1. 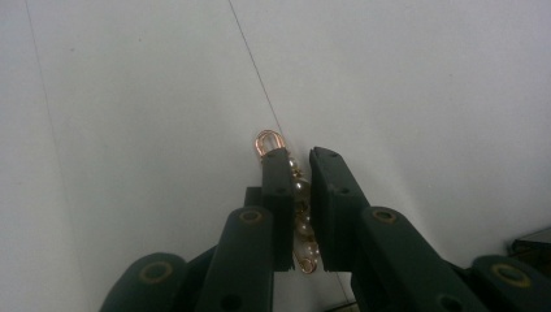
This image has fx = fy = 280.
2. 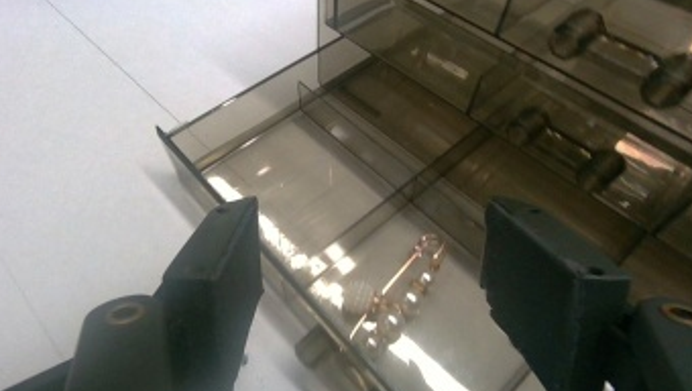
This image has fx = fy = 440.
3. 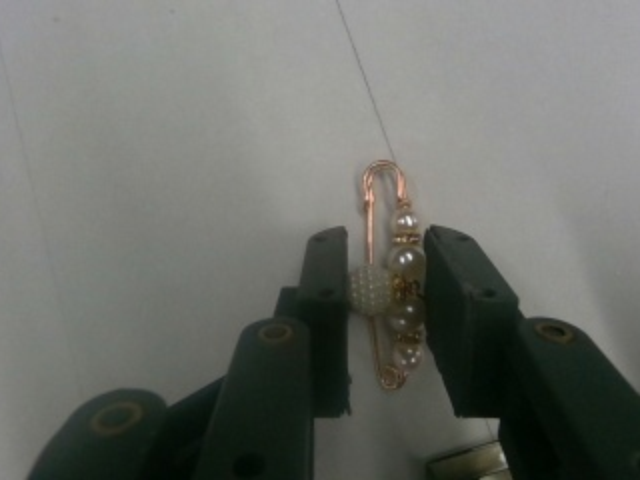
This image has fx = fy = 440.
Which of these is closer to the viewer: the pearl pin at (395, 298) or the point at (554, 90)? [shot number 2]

the point at (554, 90)

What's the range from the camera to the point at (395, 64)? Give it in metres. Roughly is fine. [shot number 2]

0.18 m

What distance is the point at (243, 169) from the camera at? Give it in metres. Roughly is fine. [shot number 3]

0.12 m

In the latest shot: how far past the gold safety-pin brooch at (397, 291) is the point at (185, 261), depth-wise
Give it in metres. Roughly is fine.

0.02 m

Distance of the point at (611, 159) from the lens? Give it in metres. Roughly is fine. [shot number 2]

0.13 m

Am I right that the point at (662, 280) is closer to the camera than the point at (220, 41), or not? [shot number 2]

yes

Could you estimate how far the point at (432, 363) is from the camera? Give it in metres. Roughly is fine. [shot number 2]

0.15 m

